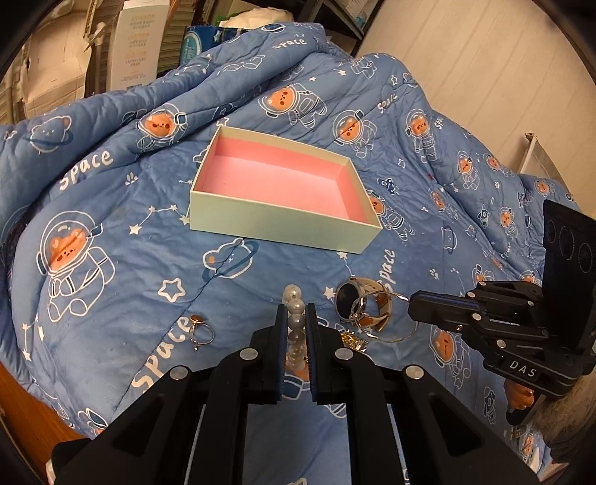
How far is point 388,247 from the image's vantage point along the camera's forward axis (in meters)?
0.301

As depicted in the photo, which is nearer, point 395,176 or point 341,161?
point 341,161

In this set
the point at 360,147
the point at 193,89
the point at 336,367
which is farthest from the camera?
the point at 360,147

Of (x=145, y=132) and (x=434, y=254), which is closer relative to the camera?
(x=145, y=132)

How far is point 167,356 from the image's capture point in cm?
13.1

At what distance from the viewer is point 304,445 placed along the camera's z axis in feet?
0.396

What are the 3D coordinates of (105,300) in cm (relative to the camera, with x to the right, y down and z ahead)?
(-14.9, 3.8, 12.7)

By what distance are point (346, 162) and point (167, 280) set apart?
292mm

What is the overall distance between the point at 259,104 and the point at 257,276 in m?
0.279

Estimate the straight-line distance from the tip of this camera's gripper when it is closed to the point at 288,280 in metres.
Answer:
0.084

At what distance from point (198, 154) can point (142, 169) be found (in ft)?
0.281

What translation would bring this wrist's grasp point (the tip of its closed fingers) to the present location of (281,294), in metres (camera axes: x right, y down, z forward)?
(-0.015, 0.004, 0.072)

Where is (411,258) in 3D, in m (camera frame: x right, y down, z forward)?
(0.168, 0.010, 0.307)

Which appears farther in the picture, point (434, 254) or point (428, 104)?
point (428, 104)

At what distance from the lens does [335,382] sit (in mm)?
68

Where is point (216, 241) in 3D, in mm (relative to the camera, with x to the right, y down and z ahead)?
(-78, -9, 211)

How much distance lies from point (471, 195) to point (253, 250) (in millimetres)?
595

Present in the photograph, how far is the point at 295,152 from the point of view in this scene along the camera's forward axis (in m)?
0.309

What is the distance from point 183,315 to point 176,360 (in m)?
0.037

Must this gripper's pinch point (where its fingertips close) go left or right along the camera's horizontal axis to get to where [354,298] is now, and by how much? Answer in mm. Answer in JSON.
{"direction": "right", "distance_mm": 53}

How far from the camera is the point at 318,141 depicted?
37.9 centimetres

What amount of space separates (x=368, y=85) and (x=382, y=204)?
9.22 inches

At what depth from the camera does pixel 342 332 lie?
0.199 meters

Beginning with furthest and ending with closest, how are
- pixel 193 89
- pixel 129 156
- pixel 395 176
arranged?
1. pixel 395 176
2. pixel 193 89
3. pixel 129 156

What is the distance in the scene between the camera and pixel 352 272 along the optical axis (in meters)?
0.251

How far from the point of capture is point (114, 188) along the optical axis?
0.597ft

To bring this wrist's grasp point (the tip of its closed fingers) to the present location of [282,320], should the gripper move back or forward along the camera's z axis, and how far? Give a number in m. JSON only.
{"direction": "back", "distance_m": 0.024}
